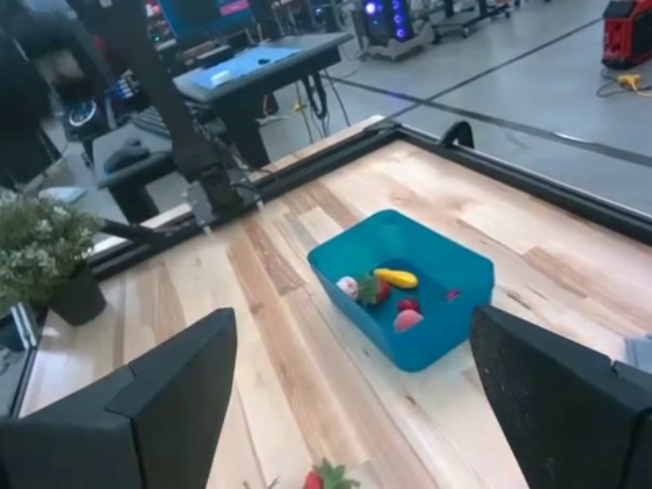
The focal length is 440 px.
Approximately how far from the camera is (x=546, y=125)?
8.808ft

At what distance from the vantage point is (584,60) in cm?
329.4

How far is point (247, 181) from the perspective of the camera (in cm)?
88.1

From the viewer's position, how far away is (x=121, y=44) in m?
0.594

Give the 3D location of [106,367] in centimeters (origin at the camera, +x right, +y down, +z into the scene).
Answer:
(-29.2, 16.4, 57.2)

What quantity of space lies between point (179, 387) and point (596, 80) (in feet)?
11.786

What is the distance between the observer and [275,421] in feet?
1.390

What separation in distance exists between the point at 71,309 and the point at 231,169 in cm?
36.1

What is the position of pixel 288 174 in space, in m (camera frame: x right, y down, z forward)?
(-0.076, -0.139, 0.880)

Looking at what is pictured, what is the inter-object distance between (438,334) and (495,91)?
11.141 feet

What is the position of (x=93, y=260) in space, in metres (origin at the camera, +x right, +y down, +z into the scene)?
(-0.442, 0.030, 0.815)

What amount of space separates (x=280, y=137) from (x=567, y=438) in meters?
3.507

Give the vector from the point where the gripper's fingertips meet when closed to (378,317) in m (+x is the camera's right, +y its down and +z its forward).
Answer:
(0.051, 0.062, 0.387)

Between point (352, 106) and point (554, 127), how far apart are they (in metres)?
1.871

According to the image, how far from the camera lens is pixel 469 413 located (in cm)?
37.4

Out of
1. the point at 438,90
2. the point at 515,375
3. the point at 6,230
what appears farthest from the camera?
the point at 438,90

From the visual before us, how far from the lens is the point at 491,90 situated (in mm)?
3401

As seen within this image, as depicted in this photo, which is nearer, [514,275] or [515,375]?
[515,375]

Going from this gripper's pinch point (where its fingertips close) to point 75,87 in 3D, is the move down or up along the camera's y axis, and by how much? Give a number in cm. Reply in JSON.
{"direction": "up", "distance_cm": 12.2}

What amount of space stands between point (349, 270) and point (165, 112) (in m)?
0.386

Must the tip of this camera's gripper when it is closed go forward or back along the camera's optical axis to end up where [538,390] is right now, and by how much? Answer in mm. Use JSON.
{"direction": "back", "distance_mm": 29}

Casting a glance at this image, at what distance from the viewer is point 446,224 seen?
606 mm

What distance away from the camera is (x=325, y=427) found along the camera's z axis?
15.89 inches

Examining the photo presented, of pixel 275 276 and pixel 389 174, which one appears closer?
pixel 275 276

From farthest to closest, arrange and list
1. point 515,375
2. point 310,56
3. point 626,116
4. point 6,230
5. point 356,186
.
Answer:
point 626,116, point 310,56, point 356,186, point 6,230, point 515,375

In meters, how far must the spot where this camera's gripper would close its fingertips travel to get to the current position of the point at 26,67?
0.266

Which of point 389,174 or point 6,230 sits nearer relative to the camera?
point 6,230
